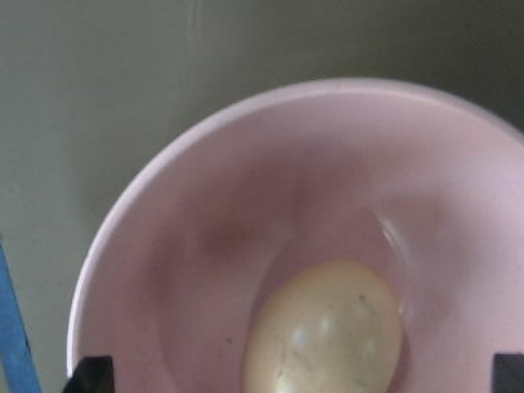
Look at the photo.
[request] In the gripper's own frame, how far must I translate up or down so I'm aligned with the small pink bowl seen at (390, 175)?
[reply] 4.7 centimeters up
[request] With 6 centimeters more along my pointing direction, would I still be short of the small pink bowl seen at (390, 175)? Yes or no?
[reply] no
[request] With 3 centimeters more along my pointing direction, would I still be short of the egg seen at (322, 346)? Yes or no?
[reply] no
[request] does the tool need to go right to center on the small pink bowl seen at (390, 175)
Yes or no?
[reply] yes
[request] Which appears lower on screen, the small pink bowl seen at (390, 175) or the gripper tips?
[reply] the gripper tips
